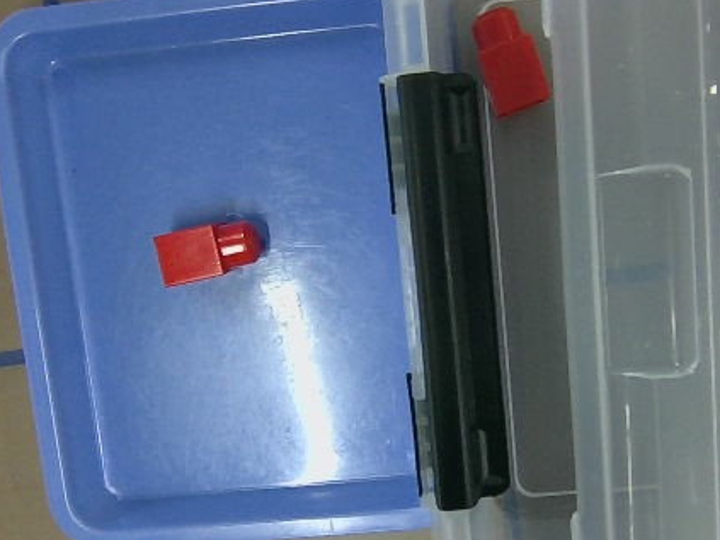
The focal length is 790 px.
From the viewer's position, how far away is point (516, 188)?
0.475m

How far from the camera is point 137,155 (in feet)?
1.639

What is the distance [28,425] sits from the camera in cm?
52.9

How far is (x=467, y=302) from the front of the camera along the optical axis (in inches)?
12.64

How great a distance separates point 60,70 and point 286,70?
0.141m

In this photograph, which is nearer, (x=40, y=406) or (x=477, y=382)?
(x=477, y=382)

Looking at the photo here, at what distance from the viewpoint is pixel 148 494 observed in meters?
0.523

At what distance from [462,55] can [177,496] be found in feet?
1.093

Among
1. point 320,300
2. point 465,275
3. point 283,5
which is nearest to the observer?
point 465,275

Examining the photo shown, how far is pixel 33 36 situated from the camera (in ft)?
1.565

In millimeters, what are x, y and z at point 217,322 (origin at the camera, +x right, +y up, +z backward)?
(-90, -34, -505)

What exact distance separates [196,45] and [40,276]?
6.71 inches

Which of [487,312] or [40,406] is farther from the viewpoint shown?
[40,406]

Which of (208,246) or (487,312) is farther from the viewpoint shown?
(208,246)

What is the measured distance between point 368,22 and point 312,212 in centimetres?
11.8

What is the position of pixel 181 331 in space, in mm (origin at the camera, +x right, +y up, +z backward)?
(-113, -39, -508)

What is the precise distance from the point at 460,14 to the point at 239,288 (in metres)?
0.215

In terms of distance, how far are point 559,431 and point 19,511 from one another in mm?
360

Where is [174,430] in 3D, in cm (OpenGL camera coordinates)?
(-11.9, -10.3, -51.6)

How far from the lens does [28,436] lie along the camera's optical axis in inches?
20.87

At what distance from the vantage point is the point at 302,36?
0.479 metres

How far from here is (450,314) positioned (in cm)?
31.7

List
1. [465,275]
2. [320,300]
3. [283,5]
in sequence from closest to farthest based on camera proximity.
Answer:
[465,275] → [283,5] → [320,300]
